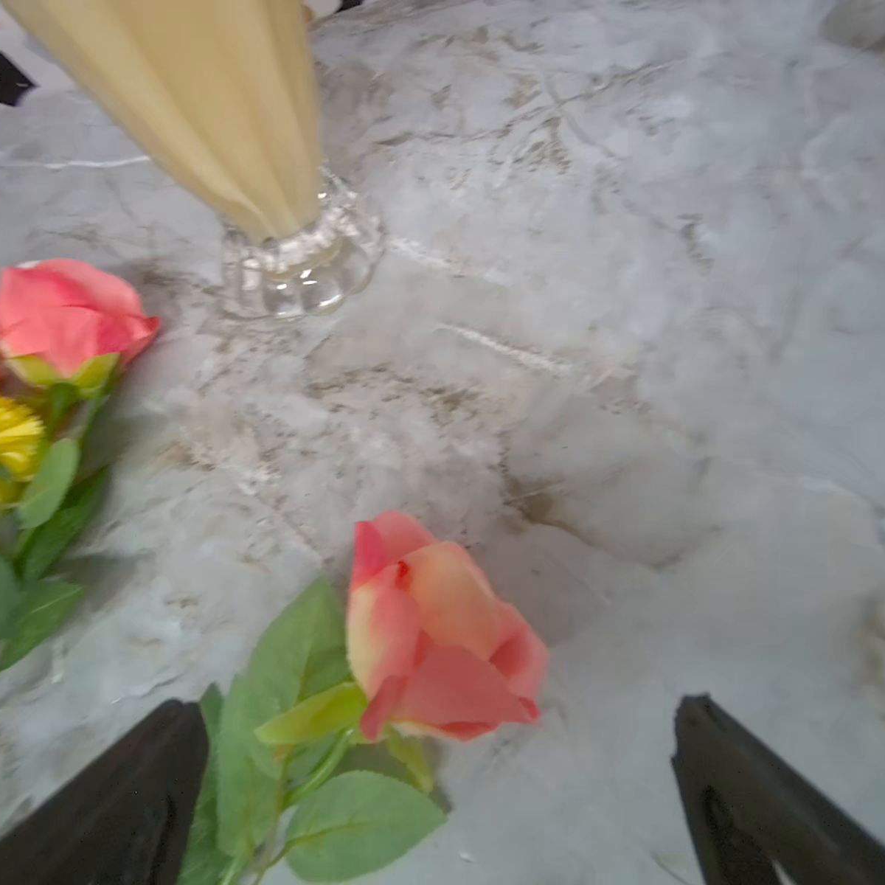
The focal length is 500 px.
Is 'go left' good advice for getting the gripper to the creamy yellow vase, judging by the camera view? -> yes
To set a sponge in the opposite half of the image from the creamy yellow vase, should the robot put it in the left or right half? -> right
